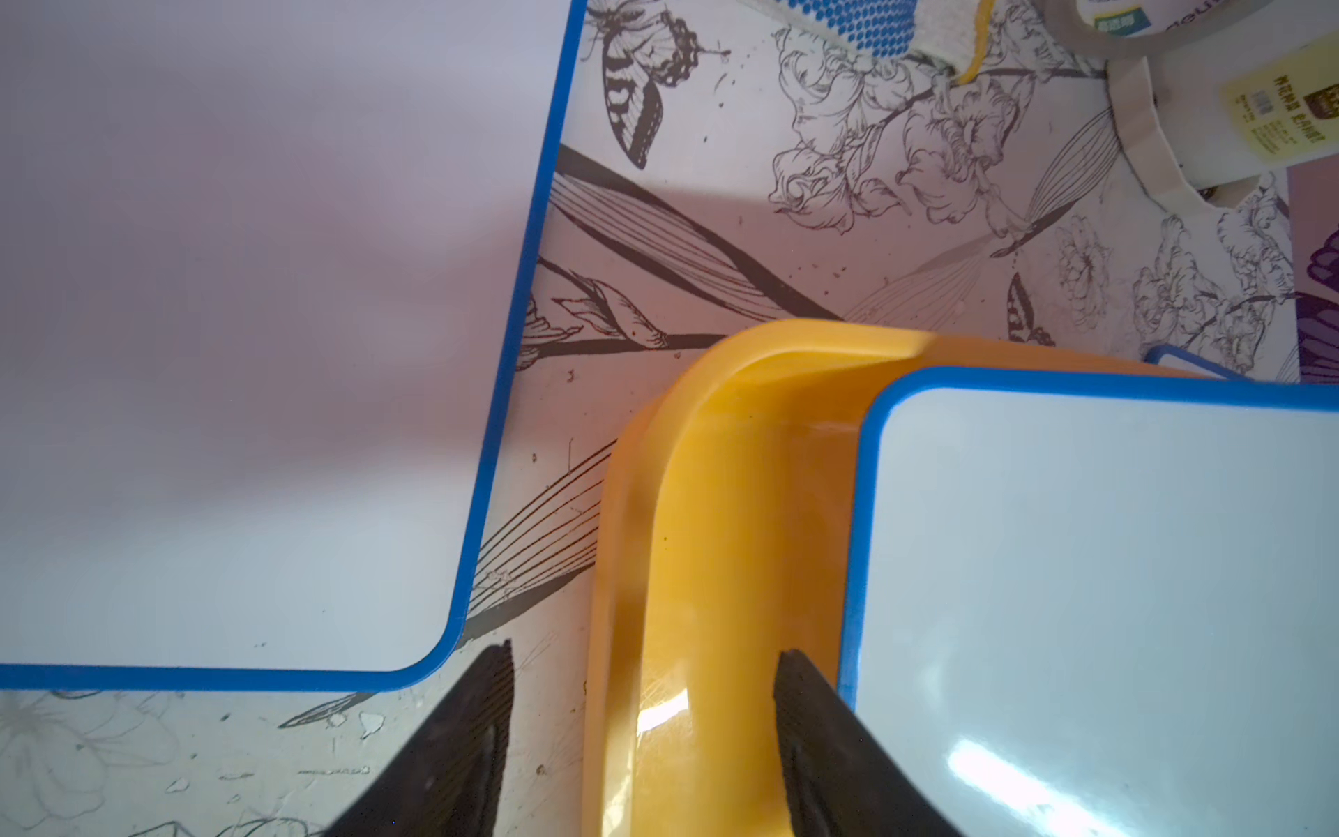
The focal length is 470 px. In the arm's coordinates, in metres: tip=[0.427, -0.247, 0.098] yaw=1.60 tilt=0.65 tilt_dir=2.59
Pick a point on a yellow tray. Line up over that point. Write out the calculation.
Yellow tray: pixel (676, 608)
Where the gripper would land: (628, 650)
Gap right in the image ~ 0.043 m
Gap up in the image ~ -0.017 m, after correcting for the viewing angle (in raw pixels, the point is above the landing spot)
Image right, in the arm's axes = (cos(yaw), sin(yaw)) = (cos(1.60), sin(1.60)) = (-0.029, 1.000)
Image up, in the arm's axes = (-sin(yaw), cos(yaw)) = (-1.000, -0.029)
Move = gap right * image right + gap up * image up = 0.043 * (-0.029, 1.000) + (-0.017) * (-1.000, -0.029) = (0.016, 0.043) m
New position = tip + move = (0.427, -0.247) + (0.016, 0.043) = (0.443, -0.204) m
Distance to move = sqrt(0.016**2 + 0.043**2) = 0.046 m
Lined up to begin with (within 0.02 m)? 0.046 >= 0.02, so no
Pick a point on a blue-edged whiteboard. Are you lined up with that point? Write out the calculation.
Blue-edged whiteboard: pixel (276, 196)
Where the gripper would land: (628, 650)
Gap right in the image ~ -0.088 m
Gap up in the image ~ 0.113 m
Image right, in the arm's axes = (cos(yaw), sin(yaw)) = (cos(1.60), sin(1.60)) = (-0.029, 1.000)
Image up, in the arm's axes = (-sin(yaw), cos(yaw)) = (-1.000, -0.029)
Move = gap right * image right + gap up * image up = -0.088 * (-0.029, 1.000) + 0.113 * (-1.000, -0.029) = (-0.110, -0.091) m
New position = tip + move = (0.427, -0.247) + (-0.110, -0.091) = (0.317, -0.338) m
Distance to move = sqrt((-0.110)**2 + (-0.091)**2) = 0.143 m
Lined up (within 0.02 m)? 0.143 >= 0.02, so no
